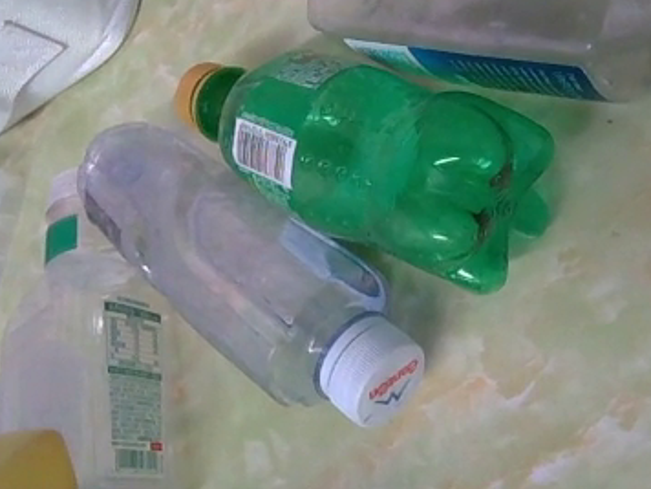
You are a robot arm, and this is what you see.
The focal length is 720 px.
whats the distance gripper tips -> the green bottle seen at column 397, row 167
1) 12.6 cm 2) 6.3 cm 3) 3.1 cm 4) 25.2 cm
=> 1
Tell me which is closer to the gripper: the yellow cap or the white-cap bottle seen at column 284, row 301.
1) the white-cap bottle 2) the yellow cap
=> 1
